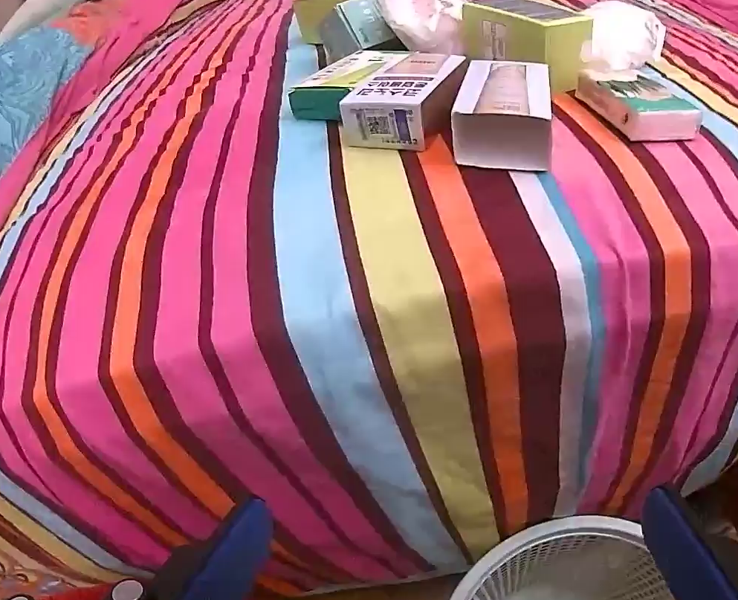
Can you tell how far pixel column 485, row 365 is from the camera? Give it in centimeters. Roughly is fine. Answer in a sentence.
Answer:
The distance from the camera to pixel column 485, row 365 is 20 centimeters.
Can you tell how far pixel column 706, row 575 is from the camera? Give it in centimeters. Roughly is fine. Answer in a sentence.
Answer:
The distance from the camera to pixel column 706, row 575 is 6 centimeters.
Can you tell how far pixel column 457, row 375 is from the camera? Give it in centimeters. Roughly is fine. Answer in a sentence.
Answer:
The distance from the camera to pixel column 457, row 375 is 20 centimeters.
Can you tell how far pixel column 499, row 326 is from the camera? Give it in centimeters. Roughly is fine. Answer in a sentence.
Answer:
The distance from the camera to pixel column 499, row 326 is 19 centimeters.
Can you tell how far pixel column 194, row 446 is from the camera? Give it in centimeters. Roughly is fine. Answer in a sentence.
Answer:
The distance from the camera to pixel column 194, row 446 is 22 centimeters.
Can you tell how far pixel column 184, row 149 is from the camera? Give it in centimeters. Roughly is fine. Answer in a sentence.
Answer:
The distance from the camera to pixel column 184, row 149 is 32 centimeters.
